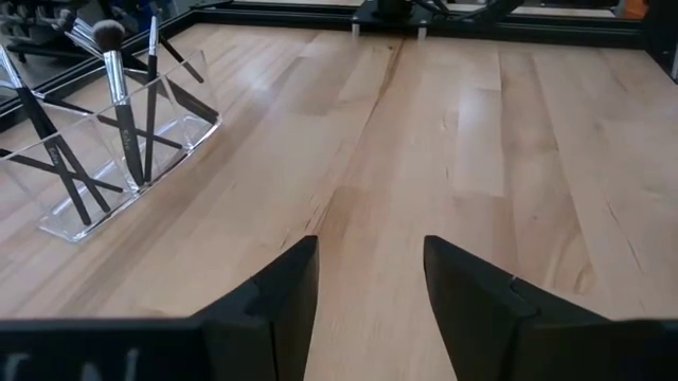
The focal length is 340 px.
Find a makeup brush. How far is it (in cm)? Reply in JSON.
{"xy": [107, 31], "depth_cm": 28.3}
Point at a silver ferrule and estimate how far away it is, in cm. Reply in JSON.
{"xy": [111, 56], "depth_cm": 28.3}
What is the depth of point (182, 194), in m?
0.292
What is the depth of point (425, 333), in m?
0.197
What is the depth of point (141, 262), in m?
0.241
